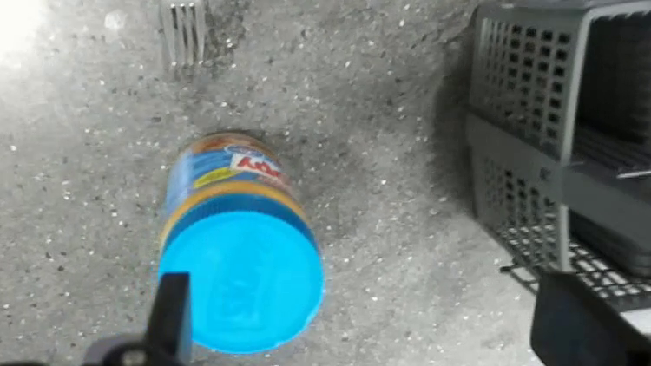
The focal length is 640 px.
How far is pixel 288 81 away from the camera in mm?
380

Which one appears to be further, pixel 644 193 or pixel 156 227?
pixel 156 227

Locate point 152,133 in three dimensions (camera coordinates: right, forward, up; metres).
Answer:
(-0.104, 0.373, 0.030)

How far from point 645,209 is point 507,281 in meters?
0.209

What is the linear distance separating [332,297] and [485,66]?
175mm

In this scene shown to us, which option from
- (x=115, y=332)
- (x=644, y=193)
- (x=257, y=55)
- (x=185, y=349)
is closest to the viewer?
(x=185, y=349)

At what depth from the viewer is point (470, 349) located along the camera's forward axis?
46.9cm

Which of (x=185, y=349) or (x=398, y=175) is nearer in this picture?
(x=185, y=349)

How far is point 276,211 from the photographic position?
0.266 metres

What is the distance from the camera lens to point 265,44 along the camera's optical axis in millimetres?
370

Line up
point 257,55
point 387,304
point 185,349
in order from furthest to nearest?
point 387,304 → point 257,55 → point 185,349

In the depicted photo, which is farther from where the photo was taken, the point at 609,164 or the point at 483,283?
the point at 483,283

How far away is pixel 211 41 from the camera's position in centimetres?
36.4

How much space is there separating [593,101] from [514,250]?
0.292ft

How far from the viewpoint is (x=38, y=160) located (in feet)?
1.195

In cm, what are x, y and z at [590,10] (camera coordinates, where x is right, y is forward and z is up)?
(10.4, 27.6, 6.8)

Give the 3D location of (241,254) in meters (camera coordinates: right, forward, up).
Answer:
(-0.035, 0.262, -0.030)

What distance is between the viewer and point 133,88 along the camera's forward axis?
363 millimetres

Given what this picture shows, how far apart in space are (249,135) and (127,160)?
0.248 ft

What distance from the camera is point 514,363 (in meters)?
0.481

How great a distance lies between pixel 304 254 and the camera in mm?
269

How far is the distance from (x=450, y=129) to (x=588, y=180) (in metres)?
0.135

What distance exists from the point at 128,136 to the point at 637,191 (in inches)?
10.30
